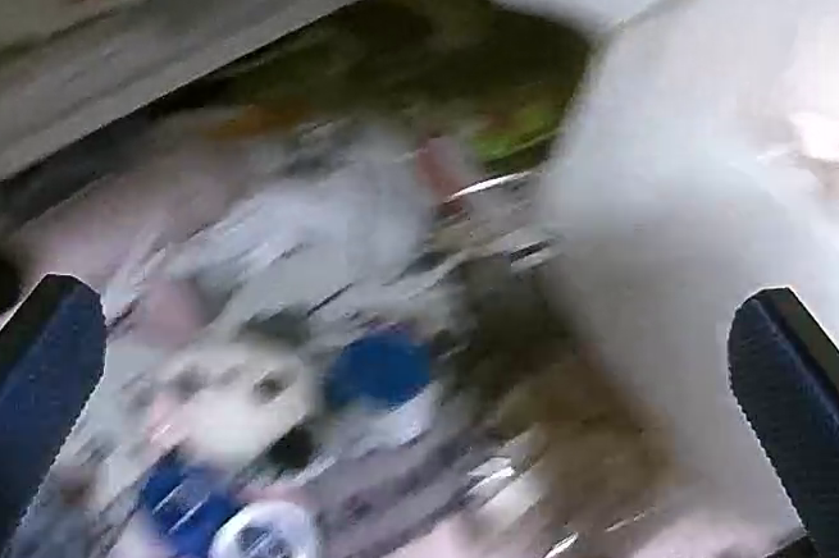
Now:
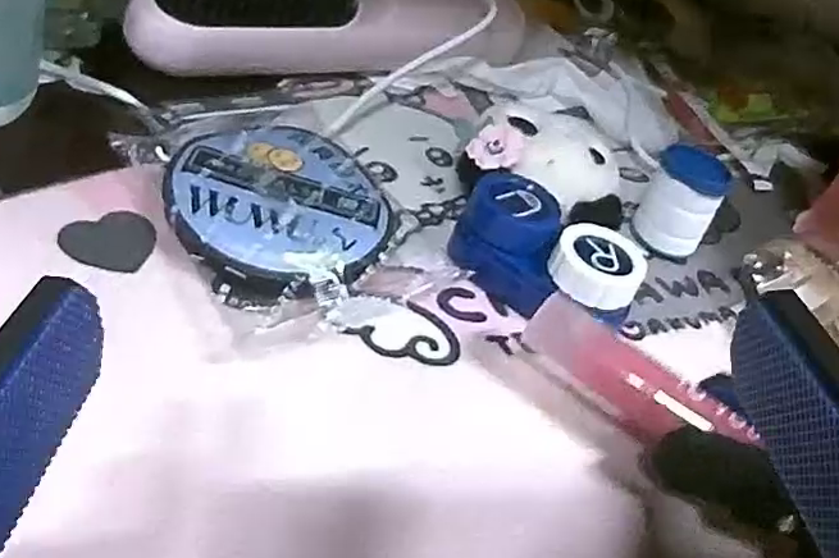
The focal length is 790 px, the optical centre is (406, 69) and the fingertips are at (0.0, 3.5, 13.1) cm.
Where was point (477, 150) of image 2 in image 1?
[147, 431]
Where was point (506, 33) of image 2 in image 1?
[205, 191]
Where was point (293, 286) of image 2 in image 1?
out of view
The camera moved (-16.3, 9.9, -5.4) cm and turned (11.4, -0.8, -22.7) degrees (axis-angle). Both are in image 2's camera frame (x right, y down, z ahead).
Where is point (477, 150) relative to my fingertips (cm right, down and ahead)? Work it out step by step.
Same point in image 1: (147, 431)
Lens distortion: too large to triangulate
Depth ≈ 27.5 cm
Right of the camera = (x − centre x) × depth ÷ focal length = (477 − 406) × 27.5 ÷ 790 = 2.5 cm
Down from the camera = (y − centre y) × depth ÷ focal length = (150 − 69) × 27.5 ÷ 790 = 2.8 cm
Offset = (right, down, depth) − fingertips = (2.5, 2.8, 27.5) − (0.0, 3.5, 13.1) = (2.5, -0.7, 14.4) cm
Between the fingers? no
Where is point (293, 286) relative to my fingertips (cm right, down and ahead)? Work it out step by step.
Same point in image 1: out of view, so can't triangulate
Depth ≈ 20.5 cm
Right of the camera ≈ -3.0 cm
Down from the camera ≈ 5.8 cm
Offset = (right, down, depth) − fingertips = (-3.0, 5.8, 20.5) − (0.0, 3.5, 13.1) = (-3.0, 2.3, 7.4) cm
Between the fingers? no
